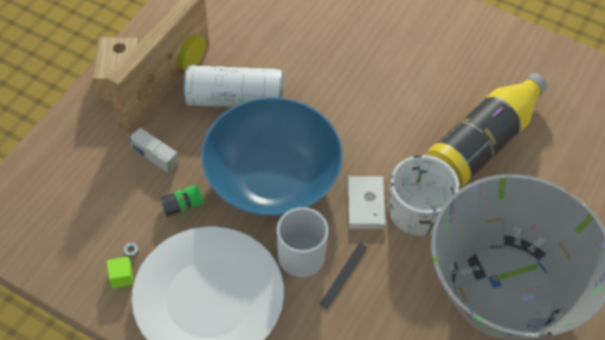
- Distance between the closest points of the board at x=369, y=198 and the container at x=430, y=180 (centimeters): 0.5
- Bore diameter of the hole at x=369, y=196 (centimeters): 1.5
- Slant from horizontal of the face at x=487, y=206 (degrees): 69
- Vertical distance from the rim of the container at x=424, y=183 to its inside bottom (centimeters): 5.8
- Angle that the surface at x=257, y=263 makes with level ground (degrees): 23
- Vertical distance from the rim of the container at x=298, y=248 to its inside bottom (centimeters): 6.5
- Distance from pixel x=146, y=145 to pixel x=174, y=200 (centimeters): 9.4
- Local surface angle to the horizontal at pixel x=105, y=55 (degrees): 1
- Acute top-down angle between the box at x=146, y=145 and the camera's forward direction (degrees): 54
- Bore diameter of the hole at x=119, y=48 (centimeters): 1.9
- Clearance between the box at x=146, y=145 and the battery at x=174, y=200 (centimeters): 4.0
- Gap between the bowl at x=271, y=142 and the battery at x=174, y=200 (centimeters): 2.0
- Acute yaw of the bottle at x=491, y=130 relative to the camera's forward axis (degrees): 43
